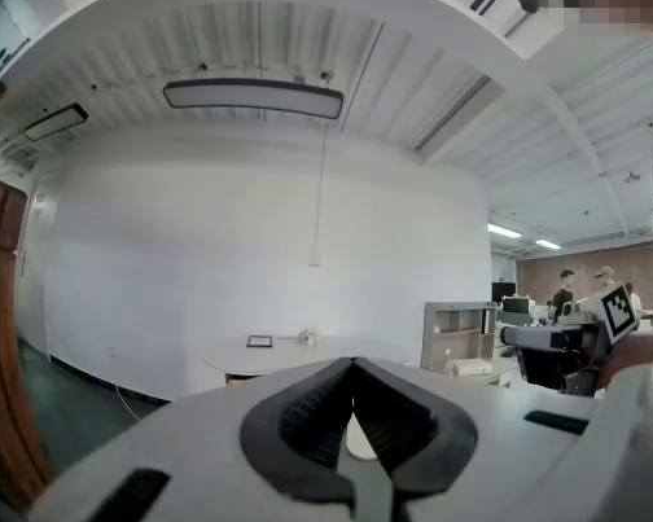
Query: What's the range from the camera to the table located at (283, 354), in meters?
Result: Roughly 1.035 m
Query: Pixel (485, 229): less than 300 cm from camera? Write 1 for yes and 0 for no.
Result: 1
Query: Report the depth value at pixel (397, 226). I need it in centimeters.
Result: Roughly 165.7 cm
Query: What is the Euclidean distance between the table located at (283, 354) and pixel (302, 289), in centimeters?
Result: Roughly 53.9 cm
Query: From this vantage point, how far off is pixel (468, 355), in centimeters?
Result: Roughly 158.9 cm
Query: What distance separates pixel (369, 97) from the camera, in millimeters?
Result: Roughly 1302 mm
